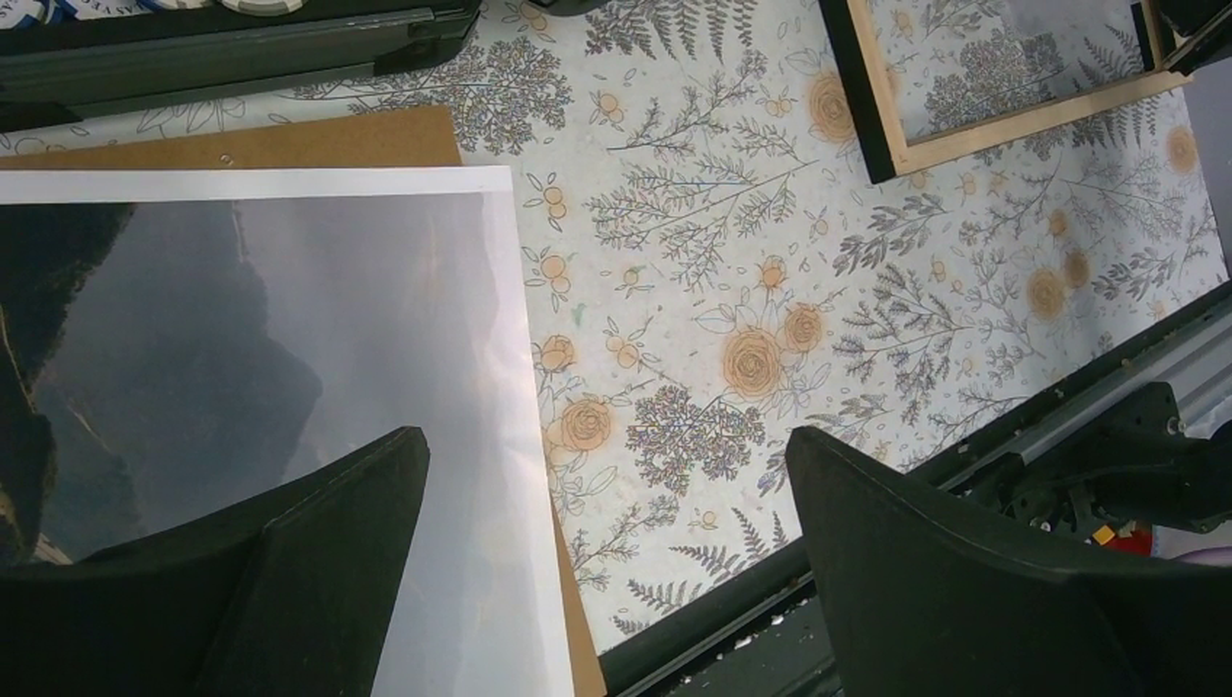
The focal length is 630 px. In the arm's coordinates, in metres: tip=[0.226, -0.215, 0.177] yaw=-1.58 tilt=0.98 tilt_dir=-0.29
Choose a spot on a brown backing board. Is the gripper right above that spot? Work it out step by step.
Brown backing board: pixel (289, 140)
Where the gripper would land: (485, 411)
Error right in the picture ≈ -0.088 m
Error up in the picture ≈ 0.119 m
Picture right, in the arm's axes = (cos(yaw), sin(yaw)) = (cos(-1.58), sin(-1.58)) = (-0.009, -1.000)
Picture up, in the arm's axes = (-sin(yaw), cos(yaw)) = (1.000, -0.009)
Move = error right × picture right + error up × picture up = -0.088 × (-0.009, -1.000) + 0.119 × (1.000, -0.009) = (0.120, 0.087) m
New position = tip + move = (0.226, -0.215) + (0.120, 0.087) = (0.346, -0.128) m
Distance to move = √(0.120² + 0.087²) = 0.148 m
Lined up (within 0.02 m)? 0.148 ≥ 0.02, so no
